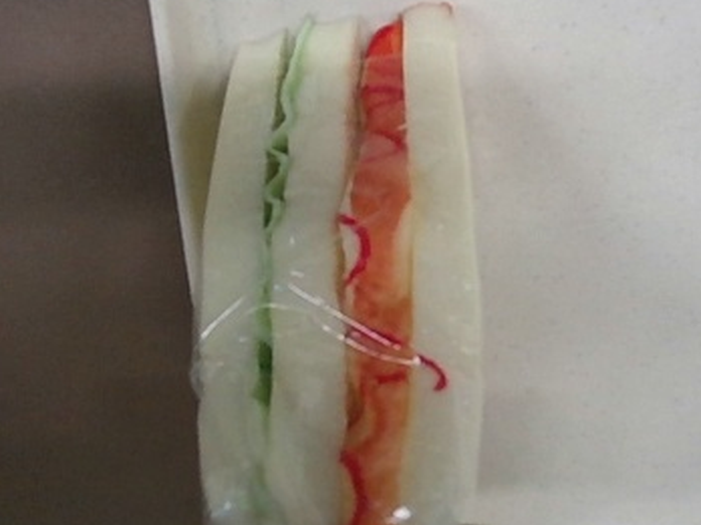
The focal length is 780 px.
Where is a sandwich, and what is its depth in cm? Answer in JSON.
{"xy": [343, 371], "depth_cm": 12.6}
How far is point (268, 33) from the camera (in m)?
0.179
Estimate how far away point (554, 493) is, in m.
0.218
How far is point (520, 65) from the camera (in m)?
0.181
